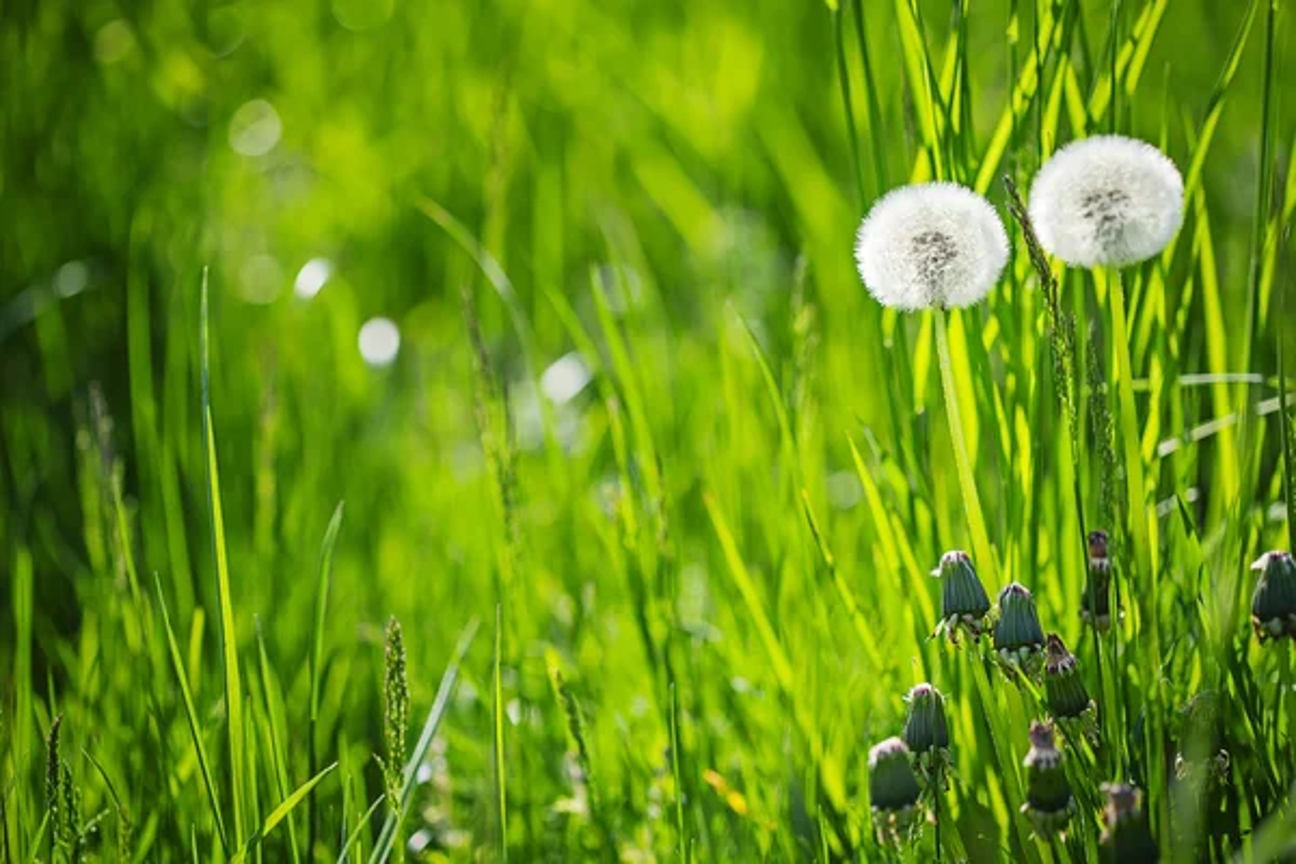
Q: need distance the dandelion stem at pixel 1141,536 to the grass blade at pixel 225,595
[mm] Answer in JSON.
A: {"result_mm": 277}
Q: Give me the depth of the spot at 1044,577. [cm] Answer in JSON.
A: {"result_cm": 64.8}
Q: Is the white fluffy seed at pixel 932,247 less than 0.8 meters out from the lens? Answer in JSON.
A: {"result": true}
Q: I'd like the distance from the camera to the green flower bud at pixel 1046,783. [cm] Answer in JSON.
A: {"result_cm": 50.3}
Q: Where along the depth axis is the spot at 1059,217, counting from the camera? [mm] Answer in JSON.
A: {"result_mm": 530}
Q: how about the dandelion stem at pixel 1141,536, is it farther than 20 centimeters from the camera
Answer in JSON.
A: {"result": true}
